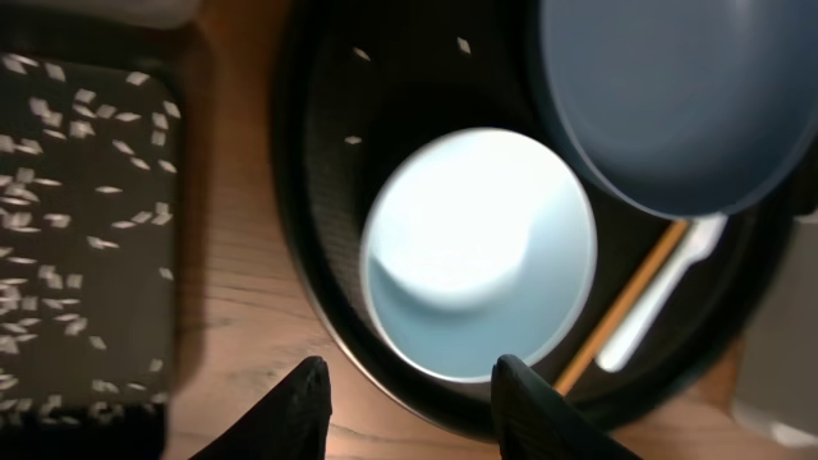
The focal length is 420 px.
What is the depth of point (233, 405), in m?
0.22
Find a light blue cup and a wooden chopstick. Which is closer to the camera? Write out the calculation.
Light blue cup: pixel (478, 247), depth ≈ 24.0 cm
Wooden chopstick: pixel (669, 242), depth ≈ 27.9 cm
Depths: 24.0 < 27.9
Answer: light blue cup
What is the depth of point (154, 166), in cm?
19.0
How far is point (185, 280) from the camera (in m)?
0.20
